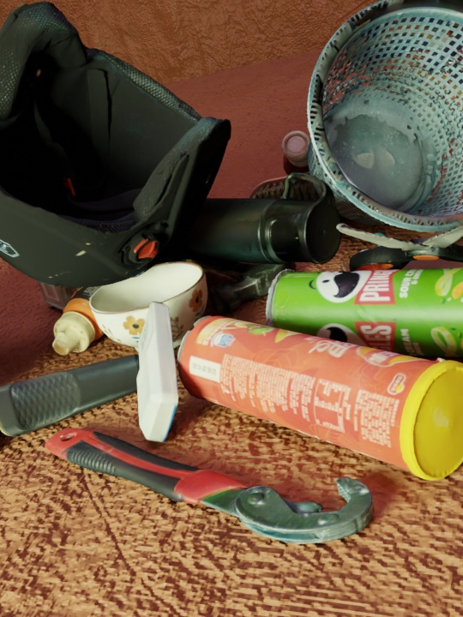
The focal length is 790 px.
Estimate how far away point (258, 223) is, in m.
0.79
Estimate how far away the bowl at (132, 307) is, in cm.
75.4
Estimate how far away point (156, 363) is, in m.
0.61
